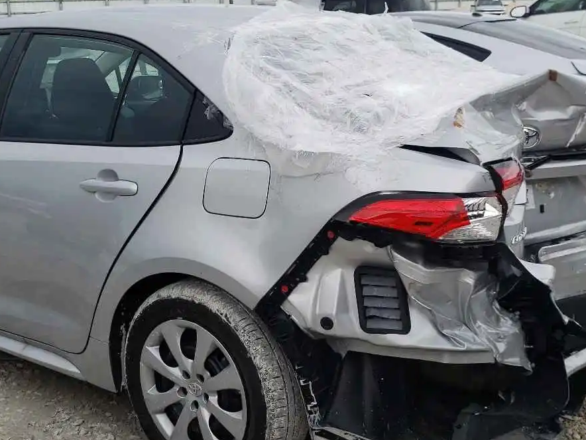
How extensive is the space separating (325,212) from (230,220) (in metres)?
0.34

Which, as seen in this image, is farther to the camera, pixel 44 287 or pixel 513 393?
pixel 44 287

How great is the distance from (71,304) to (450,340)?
143 cm

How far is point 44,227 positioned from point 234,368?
946 millimetres

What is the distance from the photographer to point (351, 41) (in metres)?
3.18

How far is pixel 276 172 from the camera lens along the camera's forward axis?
2.55m

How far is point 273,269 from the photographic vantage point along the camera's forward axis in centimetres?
253

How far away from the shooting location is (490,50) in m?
5.74

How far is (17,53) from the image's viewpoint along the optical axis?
3410mm

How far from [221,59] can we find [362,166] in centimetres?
72

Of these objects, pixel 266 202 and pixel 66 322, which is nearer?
pixel 266 202

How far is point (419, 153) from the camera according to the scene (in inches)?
96.9

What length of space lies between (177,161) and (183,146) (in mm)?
56

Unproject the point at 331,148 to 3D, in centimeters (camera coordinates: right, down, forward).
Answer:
(11, -21, 247)

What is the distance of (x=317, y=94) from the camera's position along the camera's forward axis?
8.91 ft

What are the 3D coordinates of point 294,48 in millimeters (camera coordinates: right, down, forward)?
(4, -601, 2983)

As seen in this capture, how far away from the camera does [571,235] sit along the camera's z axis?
121 inches

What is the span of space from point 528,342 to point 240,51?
1310 mm

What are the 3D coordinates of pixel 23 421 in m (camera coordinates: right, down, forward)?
(-1.11, 0.83, 3.39)

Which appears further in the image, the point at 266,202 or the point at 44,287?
the point at 44,287

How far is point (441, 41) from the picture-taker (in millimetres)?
5958
